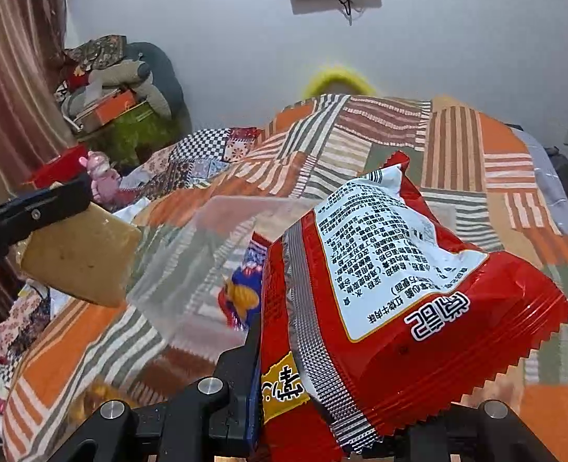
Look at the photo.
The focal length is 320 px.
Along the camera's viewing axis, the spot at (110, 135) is 56.9 in out.
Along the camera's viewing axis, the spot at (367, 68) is 53.8 in out.
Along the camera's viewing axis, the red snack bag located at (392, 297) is 2.6 in out.
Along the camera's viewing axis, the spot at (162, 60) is 60.7 in out.
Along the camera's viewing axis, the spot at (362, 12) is 47.1 in out.
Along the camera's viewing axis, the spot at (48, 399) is 10.1 in out.
